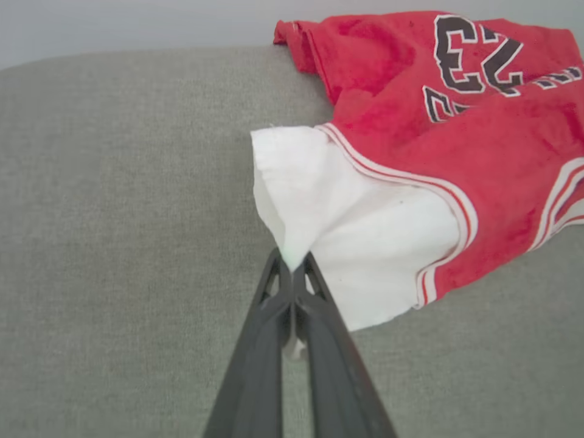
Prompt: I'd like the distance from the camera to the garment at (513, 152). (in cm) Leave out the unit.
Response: 21.3

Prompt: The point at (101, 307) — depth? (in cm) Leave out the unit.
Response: 20.7

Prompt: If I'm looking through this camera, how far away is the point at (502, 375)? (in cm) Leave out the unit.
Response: 20.2

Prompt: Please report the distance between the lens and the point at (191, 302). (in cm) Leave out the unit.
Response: 20.9

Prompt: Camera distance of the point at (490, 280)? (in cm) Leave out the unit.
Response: 22.3

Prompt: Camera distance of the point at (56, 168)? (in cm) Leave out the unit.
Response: 24.6

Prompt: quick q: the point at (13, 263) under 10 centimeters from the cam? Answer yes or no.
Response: No

